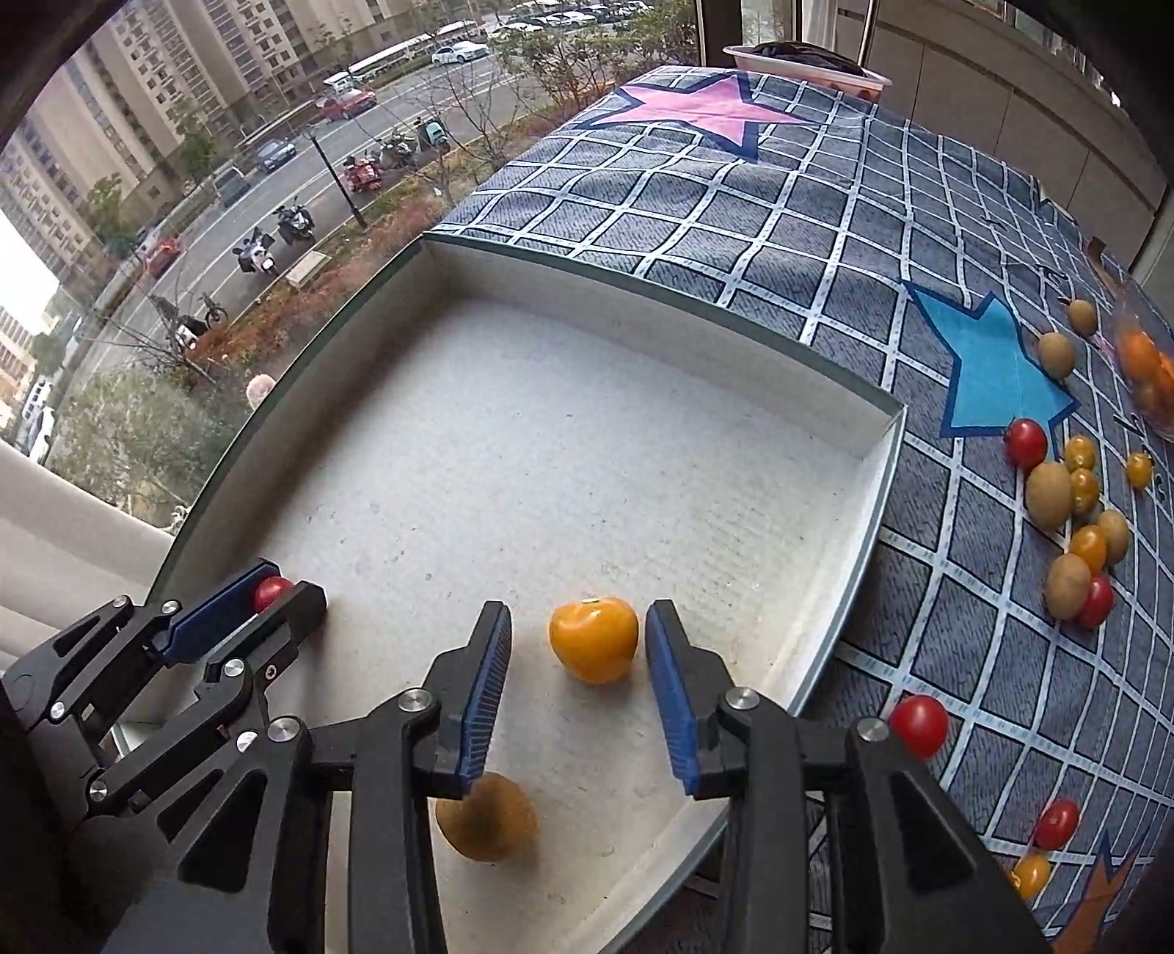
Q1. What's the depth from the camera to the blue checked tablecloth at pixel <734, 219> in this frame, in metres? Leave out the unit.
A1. 0.201

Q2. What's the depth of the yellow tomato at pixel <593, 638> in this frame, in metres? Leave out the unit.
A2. 0.107

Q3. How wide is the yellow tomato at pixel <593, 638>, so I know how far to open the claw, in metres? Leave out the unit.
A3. 0.022

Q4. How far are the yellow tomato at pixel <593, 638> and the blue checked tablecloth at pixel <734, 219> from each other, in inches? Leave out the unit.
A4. 8.8

